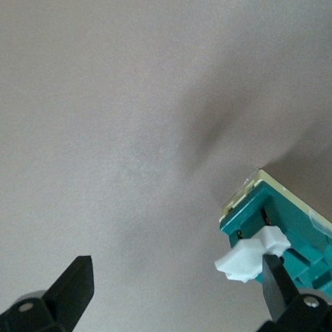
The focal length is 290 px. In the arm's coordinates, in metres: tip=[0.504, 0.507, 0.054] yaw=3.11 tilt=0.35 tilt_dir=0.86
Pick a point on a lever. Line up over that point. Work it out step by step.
Lever: pixel (248, 256)
Going straight down, the gripper lands at: (198, 208)
Offset right in the picture ≈ 0.039 m
Offset up in the picture ≈ 0.012 m (as if seen from straight overhead; perspective puts the point's pixel below the landing spot)
Picture right, in the arm's axes = (cos(yaw), sin(yaw)) = (cos(3.11), sin(3.11)) = (-1.000, 0.032)
Picture up, in the arm's axes = (-sin(yaw), cos(yaw)) = (-0.032, -1.000)
Move = offset right × picture right + offset up × picture up = 0.039 × (-1.000, 0.032) + 0.012 × (-0.032, -1.000) = (-0.039, -0.011) m
Goal = tip + move = (0.504, 0.507) + (-0.039, -0.011) = (0.465, 0.496) m
Length of the move = √((-0.039)² + (-0.011)²) = 0.041 m
Lined up already (within 0.02 m)? 0.041 ≥ 0.02, so no
